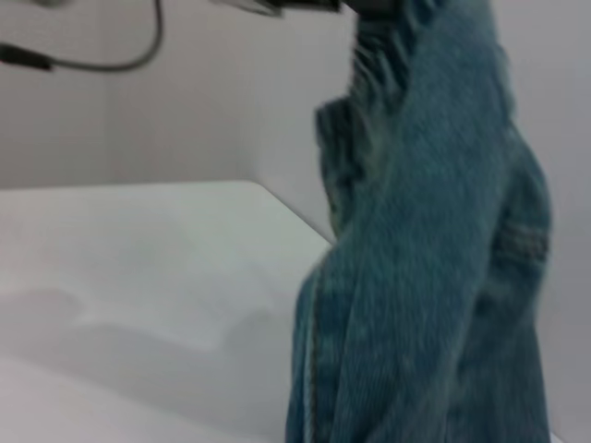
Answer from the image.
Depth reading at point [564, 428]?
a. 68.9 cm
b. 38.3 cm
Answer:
b
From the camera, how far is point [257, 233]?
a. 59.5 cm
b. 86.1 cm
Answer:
a
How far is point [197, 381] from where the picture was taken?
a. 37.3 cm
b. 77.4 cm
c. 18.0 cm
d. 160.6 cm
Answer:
a
